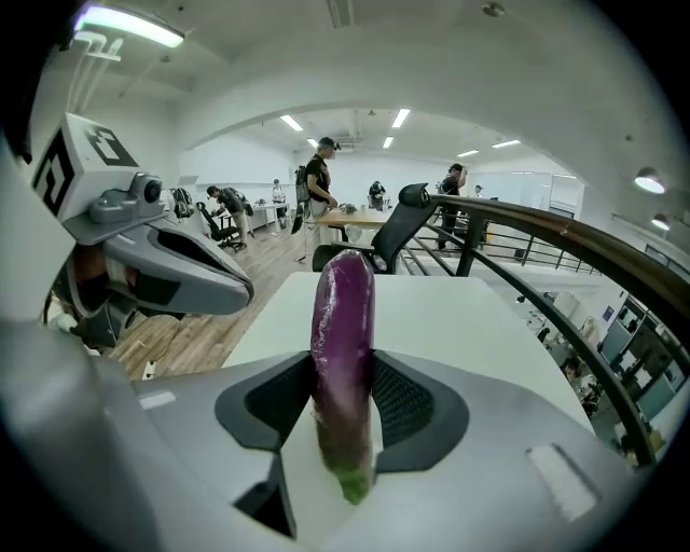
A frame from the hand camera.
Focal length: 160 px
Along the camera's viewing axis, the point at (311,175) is 1.6 m out.
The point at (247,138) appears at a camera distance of 3.1 m.
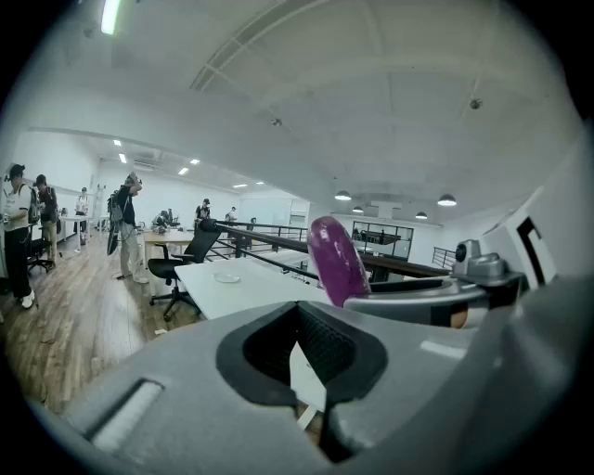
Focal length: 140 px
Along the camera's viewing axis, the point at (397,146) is 2.7 m out.
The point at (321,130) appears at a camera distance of 2.8 m.
